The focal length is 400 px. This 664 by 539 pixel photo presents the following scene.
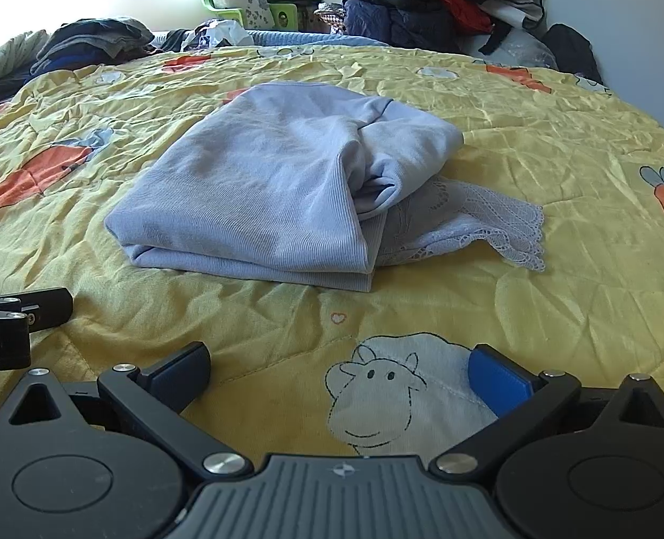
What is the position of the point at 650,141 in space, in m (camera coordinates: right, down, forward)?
(0.391, -0.153, 0.350)

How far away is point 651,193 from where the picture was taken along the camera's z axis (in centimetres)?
25.0

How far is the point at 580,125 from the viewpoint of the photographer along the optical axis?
368mm

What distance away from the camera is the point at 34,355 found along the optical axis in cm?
13.5

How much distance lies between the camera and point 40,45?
84.2 centimetres

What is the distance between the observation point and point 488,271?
177 mm

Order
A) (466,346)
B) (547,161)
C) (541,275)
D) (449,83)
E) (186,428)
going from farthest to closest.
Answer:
(449,83), (547,161), (541,275), (466,346), (186,428)

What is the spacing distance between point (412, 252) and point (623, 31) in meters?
1.979

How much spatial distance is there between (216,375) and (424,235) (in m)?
0.112

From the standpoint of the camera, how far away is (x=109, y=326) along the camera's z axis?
0.499ft

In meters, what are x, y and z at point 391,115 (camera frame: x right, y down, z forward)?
(0.046, -0.119, 0.289)

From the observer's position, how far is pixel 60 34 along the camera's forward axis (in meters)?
0.619

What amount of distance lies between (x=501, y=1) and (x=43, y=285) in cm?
175.7

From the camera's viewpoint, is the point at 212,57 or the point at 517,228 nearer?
the point at 517,228

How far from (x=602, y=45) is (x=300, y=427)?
6.751 ft

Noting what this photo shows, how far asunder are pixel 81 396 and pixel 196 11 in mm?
2521

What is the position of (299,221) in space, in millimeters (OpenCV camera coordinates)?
(-14, -21, 171)

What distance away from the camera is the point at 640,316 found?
15.1 centimetres

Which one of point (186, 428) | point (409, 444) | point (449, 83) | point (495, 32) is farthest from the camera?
point (495, 32)

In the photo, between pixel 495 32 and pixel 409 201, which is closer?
pixel 409 201

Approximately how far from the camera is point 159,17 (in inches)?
70.63

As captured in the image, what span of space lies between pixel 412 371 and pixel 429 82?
1.458 feet

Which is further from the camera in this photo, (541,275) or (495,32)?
(495,32)
